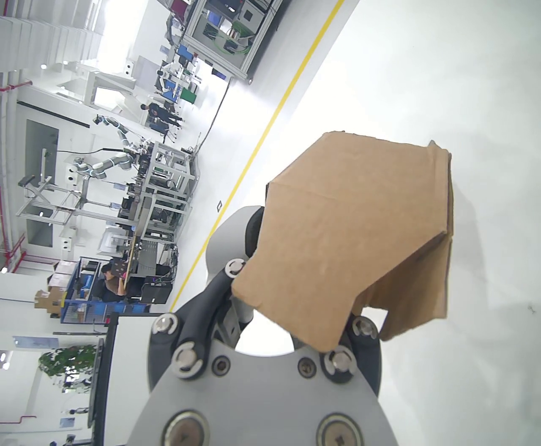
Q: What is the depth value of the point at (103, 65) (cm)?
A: It's about 566.0 centimeters away.
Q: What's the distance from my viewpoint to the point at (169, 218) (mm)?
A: The depth is 4507 millimeters.
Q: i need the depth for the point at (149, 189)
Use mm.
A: About 3874 millimeters.
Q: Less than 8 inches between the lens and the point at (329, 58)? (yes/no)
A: no
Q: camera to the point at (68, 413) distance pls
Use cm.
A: That's 409.0 centimeters.
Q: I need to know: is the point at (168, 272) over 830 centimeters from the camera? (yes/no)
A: no
